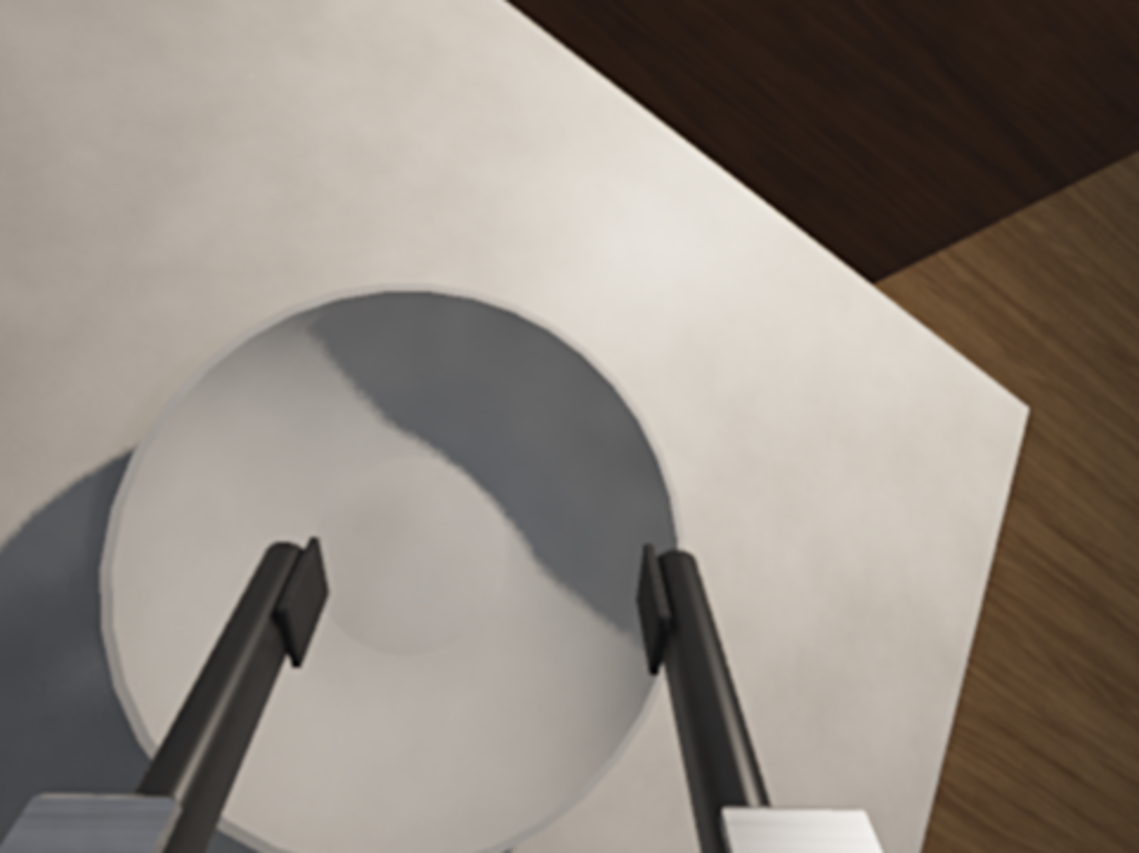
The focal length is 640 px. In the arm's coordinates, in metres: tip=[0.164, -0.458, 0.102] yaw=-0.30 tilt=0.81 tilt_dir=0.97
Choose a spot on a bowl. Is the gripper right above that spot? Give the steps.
Bowl: at (433, 561)
Going straight down, the gripper lands at: (406, 567)
Error right in the image ≈ 0.012 m
Error up in the image ≈ 0.003 m
Image right, in the arm's axes = (cos(yaw), sin(yaw)) = (cos(-0.30), sin(-0.30)) = (0.955, -0.296)
Image up, in the arm's axes = (-sin(yaw), cos(yaw)) = (0.296, 0.955)
Move = error right · image right + error up · image up = 0.012 · (0.955, -0.296) + 0.003 · (0.296, 0.955) = (0.012, -0.001) m
Target = tip + move = (0.164, -0.458) + (0.012, -0.001) = (0.176, -0.459) m
Distance to move = √(0.012² + (-0.001)²) = 0.012 m
Lined up (within 0.02 m)? 0.012 < 0.02, so yes
